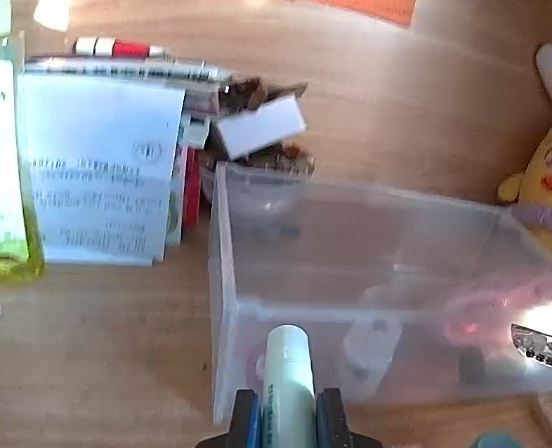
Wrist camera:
Checking: how far is the spot at pixel [278, 145] from my camera right now? Measure in m. Tell me briefly.
=> About 0.397 m from the camera.
Estimate the distance from the camera to the spot at pixel [31, 149]. Measure in m. Tell me briefly.
=> Maybe 0.254 m.
At what distance from the camera does the spot at pixel [188, 172] appear? Measure in m. Tell me briefly.
=> 0.330 m from the camera.
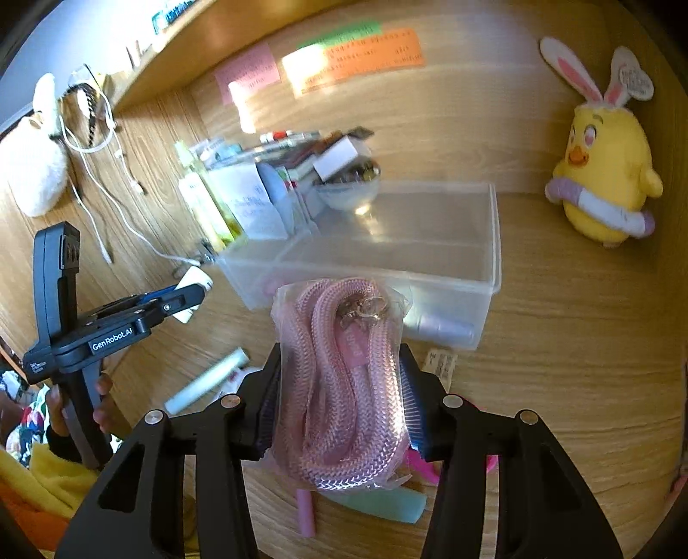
Checking: how far is the spot at pixel [402, 418] from my camera right now? Measure in m. Tell me briefly.
=> About 0.086 m from the camera.
Estimate the distance from the camera to the spot at pixel [462, 77]. Measure in m. Tell me briefly.
=> Maybe 0.253 m.
At what distance from the camera does the spot at pixel [496, 299] appear? Measure in m. Tell me briefly.
=> 0.214 m from the camera.
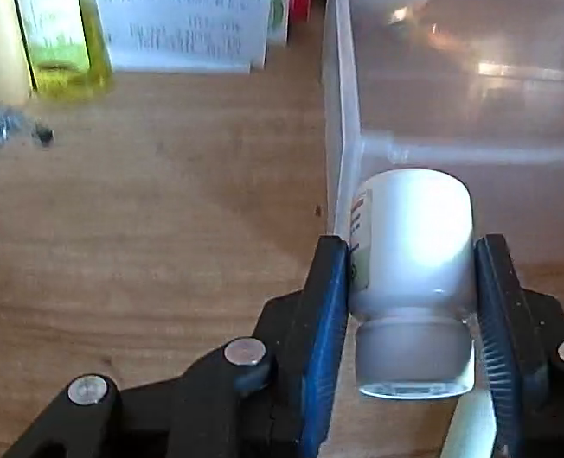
Checking: how far is the spot at pixel [534, 349] from my camera right now? Measure in m. Tell me briefly.
=> About 0.078 m from the camera.
Estimate the distance from the camera to the spot at pixel [421, 410]. Measure in m. Tell me briefly.
=> Maybe 0.179 m.
At what distance from the camera does the spot at pixel [209, 222] appear? Measure in m. Tell me briefly.
=> 0.234 m from the camera.
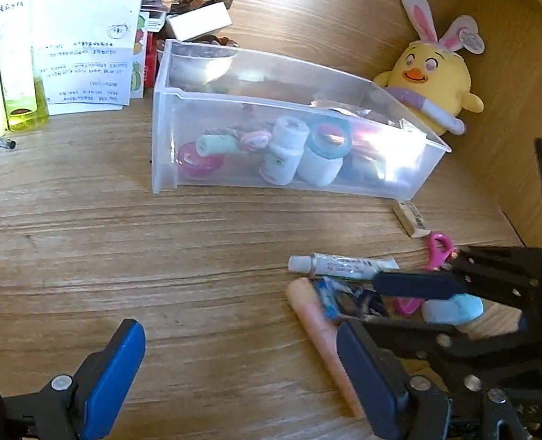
Checking: how far is the spot at pixel [370, 250] from my camera right now? Measure in m. Tell me briefly.
=> About 0.214 m from the camera.
Estimate the distance from the camera to the spot at pixel [61, 310]. Measure in m. Tell me briefly.
=> Maybe 0.119 m.
At what distance from the camera does the spot at pixel [467, 232] appear? Measure in m. Tell me briefly.
=> 0.287 m from the camera.
